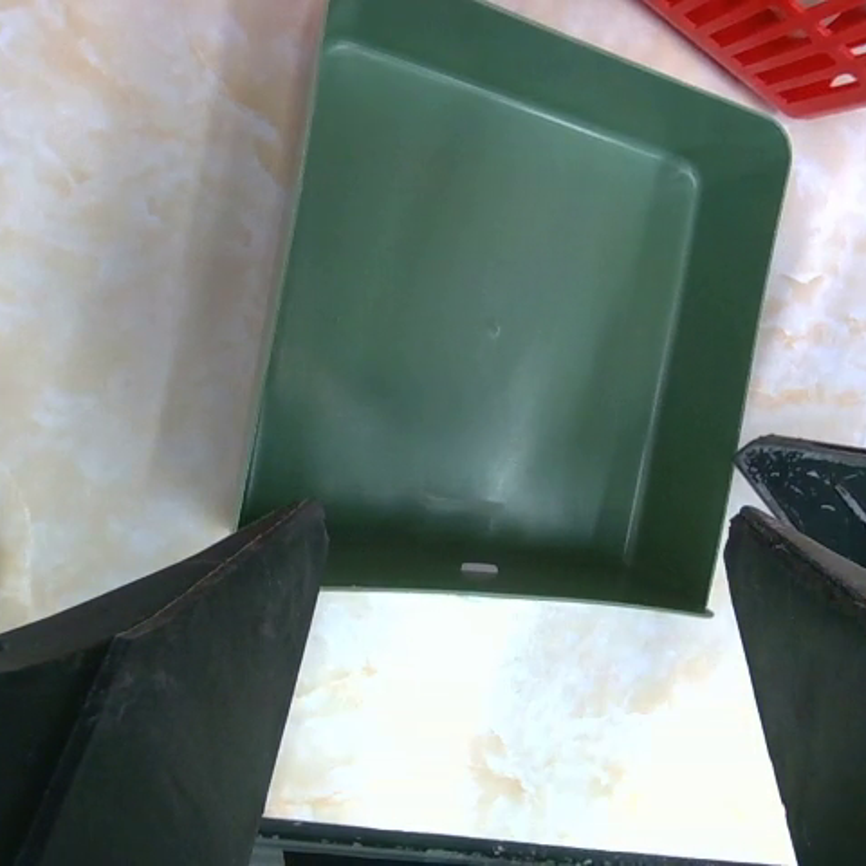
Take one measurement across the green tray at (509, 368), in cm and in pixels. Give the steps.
Real span ≈ 18.7 cm
Edges: (286, 273), (752, 354)
Apparent span = sqrt((752 - 286)^2 + (354 - 273)^2) = 473 px
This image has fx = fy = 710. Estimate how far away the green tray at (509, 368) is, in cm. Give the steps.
Depth = focal length * real span / apparent span = 710 * 18.7 / 473 = 28.1 cm
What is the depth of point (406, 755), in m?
0.309
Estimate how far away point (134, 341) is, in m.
0.252
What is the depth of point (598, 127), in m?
0.305
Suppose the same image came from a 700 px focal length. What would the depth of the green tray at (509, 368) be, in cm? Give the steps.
Depth = focal length * real span / apparent span = 700 * 18.7 / 473 = 27.7 cm
